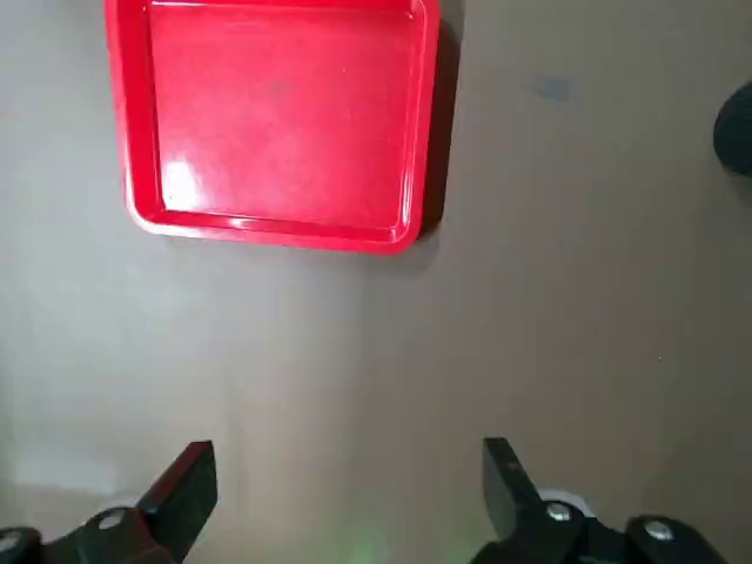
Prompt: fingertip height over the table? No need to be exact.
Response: About 37 cm

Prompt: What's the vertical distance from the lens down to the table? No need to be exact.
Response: About 50 cm

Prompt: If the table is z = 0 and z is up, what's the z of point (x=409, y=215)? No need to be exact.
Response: About 3 cm

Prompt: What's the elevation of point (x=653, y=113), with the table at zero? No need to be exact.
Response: About 0 cm

